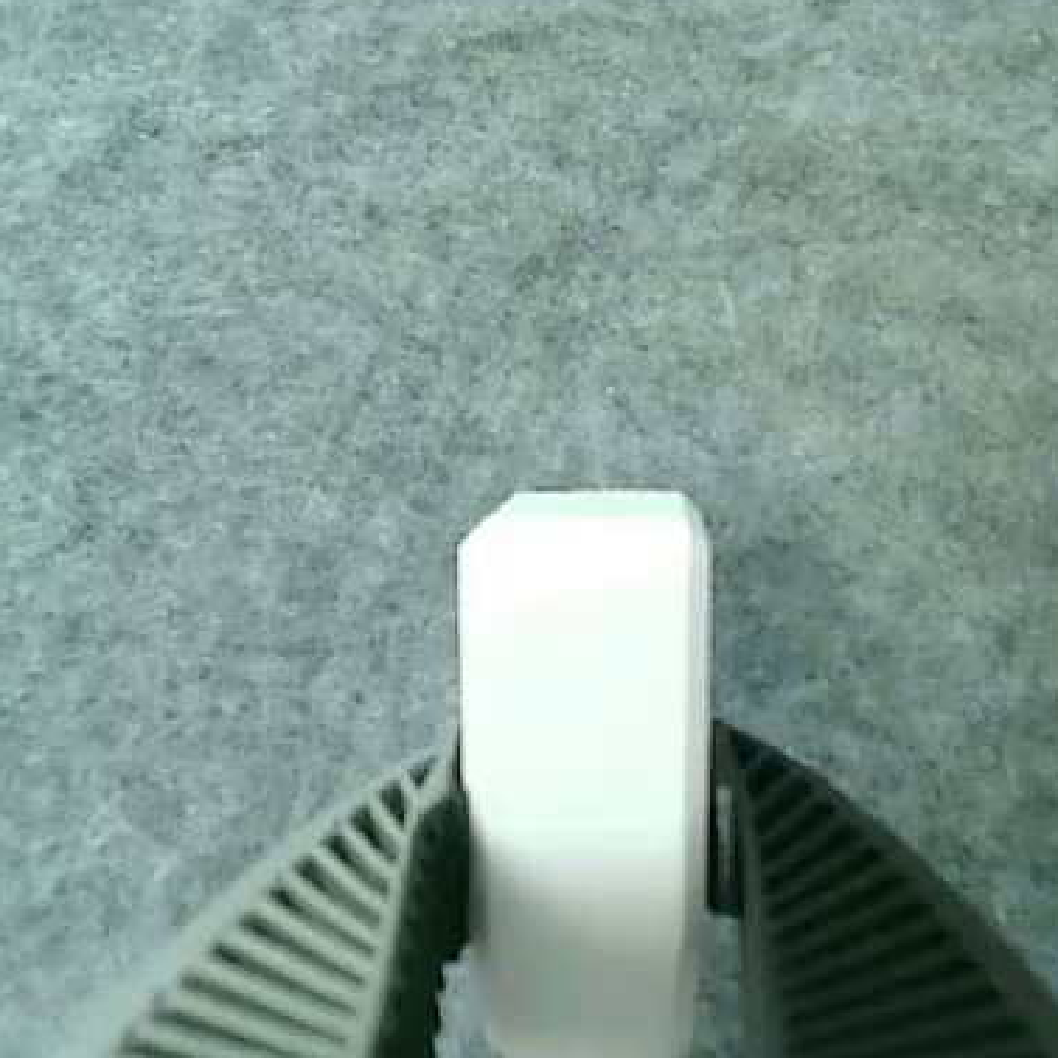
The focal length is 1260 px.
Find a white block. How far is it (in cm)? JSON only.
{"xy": [582, 585], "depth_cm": 11.2}
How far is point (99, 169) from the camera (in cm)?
19.8
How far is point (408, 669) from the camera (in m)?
0.172
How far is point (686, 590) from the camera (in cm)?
11.2
